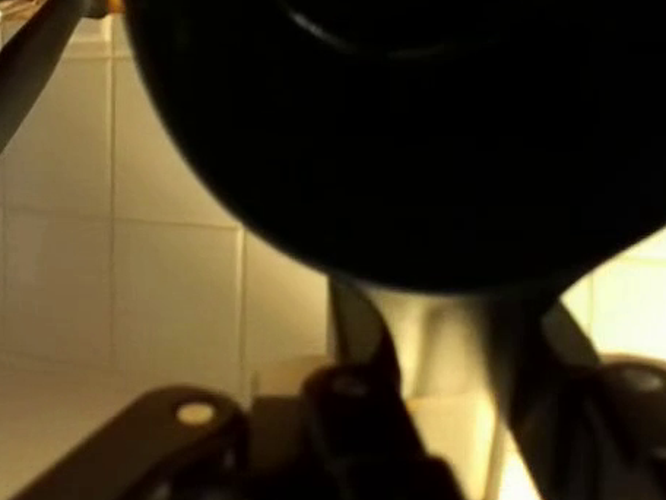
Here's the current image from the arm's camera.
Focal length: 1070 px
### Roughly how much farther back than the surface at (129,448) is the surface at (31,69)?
By about 13.4 inches.

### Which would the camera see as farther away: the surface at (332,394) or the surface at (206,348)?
The surface at (206,348), I'd say.

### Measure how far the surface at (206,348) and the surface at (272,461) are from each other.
Estimated: 24.0 inches.

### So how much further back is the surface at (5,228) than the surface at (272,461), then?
Estimated 27.1 inches.

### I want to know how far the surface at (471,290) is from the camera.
Maybe 5.1 inches.

